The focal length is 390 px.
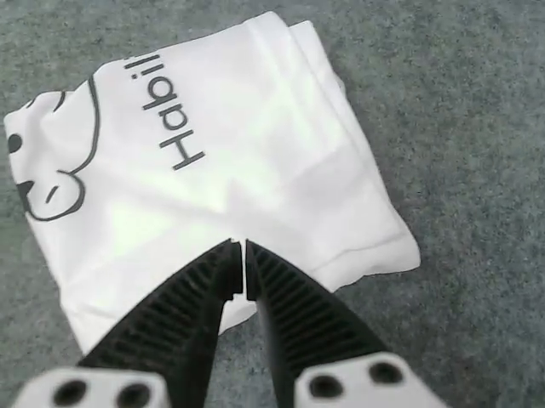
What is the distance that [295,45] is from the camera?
0.200m

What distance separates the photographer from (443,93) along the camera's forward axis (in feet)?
0.738

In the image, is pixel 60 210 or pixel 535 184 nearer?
pixel 60 210

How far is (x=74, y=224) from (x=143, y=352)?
0.395 feet

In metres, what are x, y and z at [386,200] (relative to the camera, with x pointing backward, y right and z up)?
(-0.184, 0.056, 0.000)

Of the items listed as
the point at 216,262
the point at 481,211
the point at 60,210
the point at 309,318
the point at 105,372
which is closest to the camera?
the point at 105,372

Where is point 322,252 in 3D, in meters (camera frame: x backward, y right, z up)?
(-0.180, 0.026, -0.024)

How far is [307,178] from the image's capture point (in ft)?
0.614

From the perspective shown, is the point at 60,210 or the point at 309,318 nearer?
the point at 309,318

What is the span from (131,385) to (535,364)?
21.2 cm

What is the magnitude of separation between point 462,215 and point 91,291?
19.2cm

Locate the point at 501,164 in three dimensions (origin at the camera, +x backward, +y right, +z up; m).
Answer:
(-0.218, 0.131, 0.020)

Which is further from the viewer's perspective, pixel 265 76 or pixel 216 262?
pixel 265 76

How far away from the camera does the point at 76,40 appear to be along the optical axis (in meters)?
0.226

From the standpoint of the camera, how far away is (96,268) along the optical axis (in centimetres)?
17.9

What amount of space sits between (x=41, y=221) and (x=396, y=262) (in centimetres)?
16.8

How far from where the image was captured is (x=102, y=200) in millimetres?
187

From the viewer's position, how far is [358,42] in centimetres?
23.0

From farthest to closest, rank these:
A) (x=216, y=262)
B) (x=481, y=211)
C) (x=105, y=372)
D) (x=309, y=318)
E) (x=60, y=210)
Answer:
(x=481, y=211)
(x=60, y=210)
(x=216, y=262)
(x=309, y=318)
(x=105, y=372)

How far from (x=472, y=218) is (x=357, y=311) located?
0.266ft

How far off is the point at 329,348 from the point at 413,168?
0.154m

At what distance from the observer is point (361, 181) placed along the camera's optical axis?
185 millimetres

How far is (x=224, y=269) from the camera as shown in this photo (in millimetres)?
118
